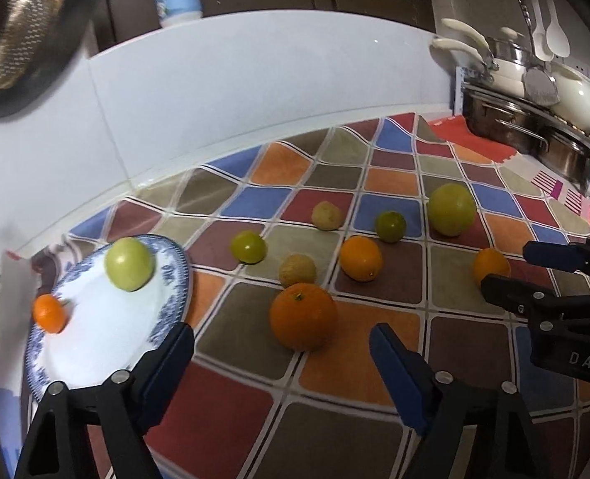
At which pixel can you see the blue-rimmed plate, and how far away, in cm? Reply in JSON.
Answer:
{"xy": [178, 284], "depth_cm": 18.7}

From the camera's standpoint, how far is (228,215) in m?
0.281

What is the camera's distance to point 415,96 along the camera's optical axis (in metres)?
0.445

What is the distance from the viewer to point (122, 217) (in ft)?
0.896

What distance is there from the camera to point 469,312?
14.8cm

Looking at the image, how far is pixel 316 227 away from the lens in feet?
0.798

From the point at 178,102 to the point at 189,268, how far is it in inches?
8.66

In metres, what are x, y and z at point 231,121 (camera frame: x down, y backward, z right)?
(-0.164, -0.318, -0.085)

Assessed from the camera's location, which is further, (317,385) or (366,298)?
(366,298)

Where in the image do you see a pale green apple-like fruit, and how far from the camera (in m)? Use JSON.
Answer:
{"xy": [129, 264], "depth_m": 0.187}

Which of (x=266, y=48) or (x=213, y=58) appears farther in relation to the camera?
(x=266, y=48)

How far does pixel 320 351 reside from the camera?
14.6 centimetres

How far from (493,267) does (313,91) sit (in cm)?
34.1

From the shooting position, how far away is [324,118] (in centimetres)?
37.9

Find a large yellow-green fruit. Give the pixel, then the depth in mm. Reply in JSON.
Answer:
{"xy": [451, 210], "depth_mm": 190}

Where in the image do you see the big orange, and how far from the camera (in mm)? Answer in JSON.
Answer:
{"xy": [303, 316], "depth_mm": 133}

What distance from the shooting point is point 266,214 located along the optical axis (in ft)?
0.889

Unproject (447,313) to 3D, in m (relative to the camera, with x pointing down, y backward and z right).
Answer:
(0.050, -0.152, 0.108)

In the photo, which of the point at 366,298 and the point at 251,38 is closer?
the point at 366,298

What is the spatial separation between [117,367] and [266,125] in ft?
1.138

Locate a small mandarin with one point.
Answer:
[49, 313]
